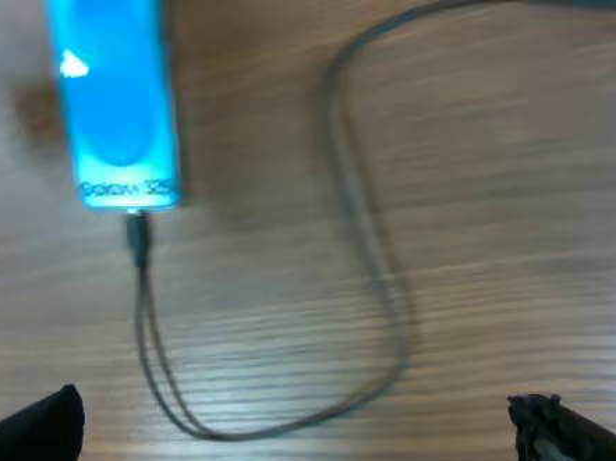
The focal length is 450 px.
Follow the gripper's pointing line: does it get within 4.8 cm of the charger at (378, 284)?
no
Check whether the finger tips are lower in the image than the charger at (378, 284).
yes
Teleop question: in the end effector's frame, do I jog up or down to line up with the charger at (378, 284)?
down
